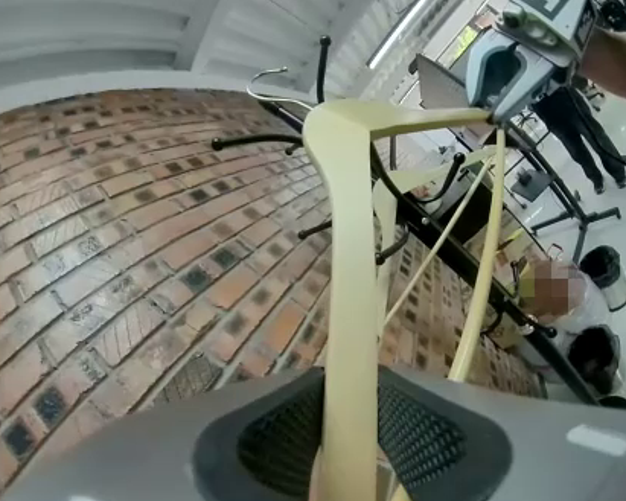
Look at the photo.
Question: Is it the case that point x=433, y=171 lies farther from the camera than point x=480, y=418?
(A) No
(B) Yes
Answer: B

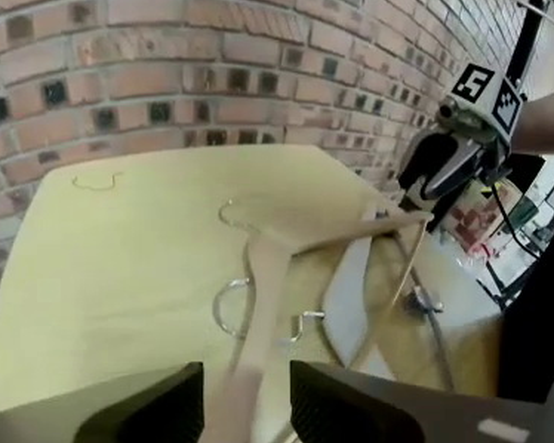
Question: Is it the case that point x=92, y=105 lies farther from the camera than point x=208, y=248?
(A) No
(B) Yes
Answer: B

